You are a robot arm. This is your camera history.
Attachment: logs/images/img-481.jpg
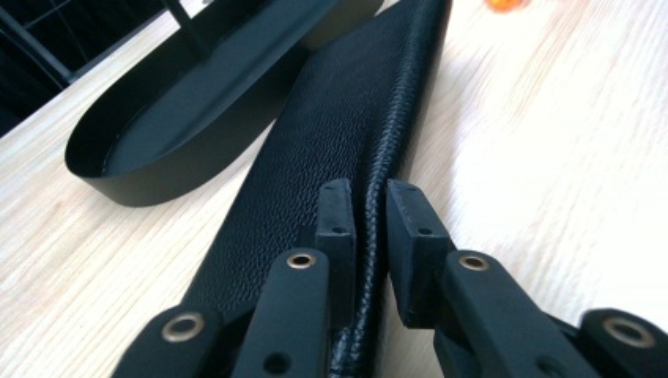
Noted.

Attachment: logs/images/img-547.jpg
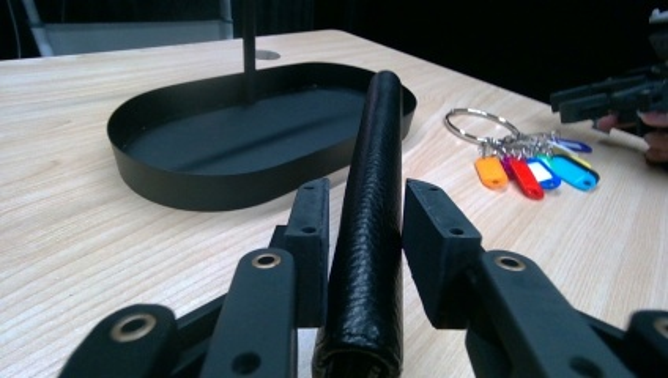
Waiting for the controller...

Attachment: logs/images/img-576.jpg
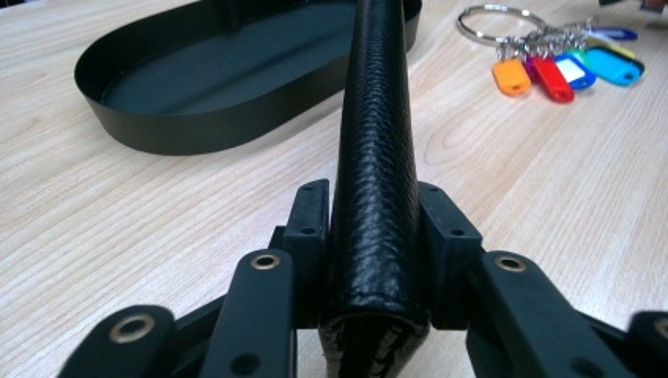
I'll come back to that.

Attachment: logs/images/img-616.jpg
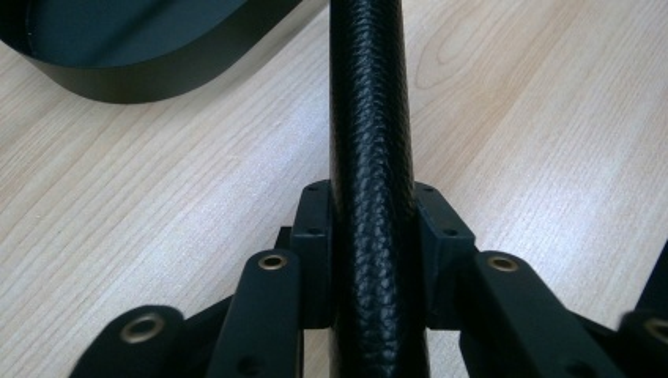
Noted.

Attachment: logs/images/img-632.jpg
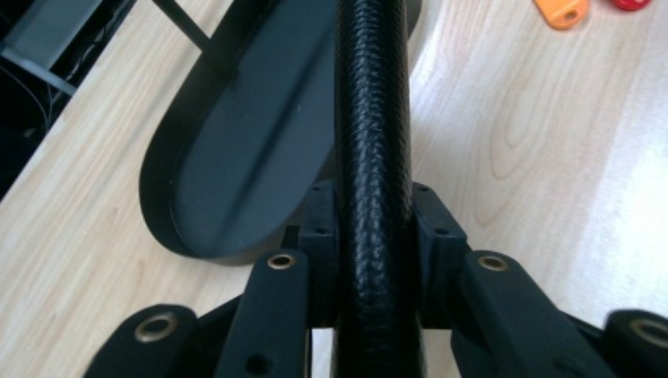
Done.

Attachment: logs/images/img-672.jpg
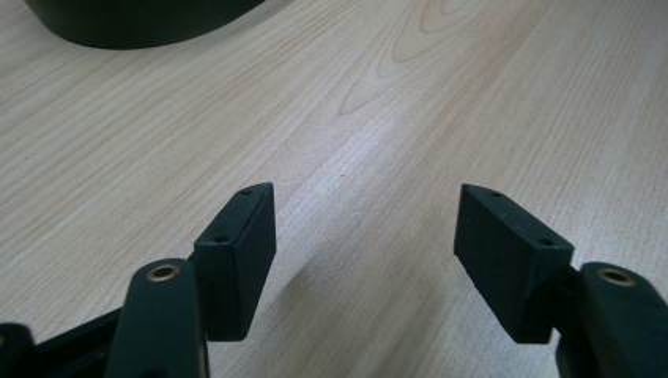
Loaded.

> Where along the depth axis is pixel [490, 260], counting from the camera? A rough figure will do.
About 8 cm
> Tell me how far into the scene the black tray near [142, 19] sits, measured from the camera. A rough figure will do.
About 17 cm
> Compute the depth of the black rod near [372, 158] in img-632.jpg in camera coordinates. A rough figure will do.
About 9 cm
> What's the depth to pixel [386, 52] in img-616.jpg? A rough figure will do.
About 10 cm
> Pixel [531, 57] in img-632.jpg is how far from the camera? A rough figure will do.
About 22 cm
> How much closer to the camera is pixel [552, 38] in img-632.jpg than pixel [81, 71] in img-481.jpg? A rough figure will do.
114 cm
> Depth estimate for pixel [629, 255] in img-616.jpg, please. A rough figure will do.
About 16 cm
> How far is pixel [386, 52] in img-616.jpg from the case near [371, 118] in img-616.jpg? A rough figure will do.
About 2 cm
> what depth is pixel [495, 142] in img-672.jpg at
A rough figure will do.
About 15 cm
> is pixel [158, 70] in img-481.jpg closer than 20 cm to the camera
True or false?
False
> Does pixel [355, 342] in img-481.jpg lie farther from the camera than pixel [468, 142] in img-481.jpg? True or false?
False
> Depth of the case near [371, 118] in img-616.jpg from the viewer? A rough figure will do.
About 9 cm
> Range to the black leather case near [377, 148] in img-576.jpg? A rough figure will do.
About 9 cm
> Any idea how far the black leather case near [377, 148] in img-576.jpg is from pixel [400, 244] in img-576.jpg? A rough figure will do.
About 3 cm
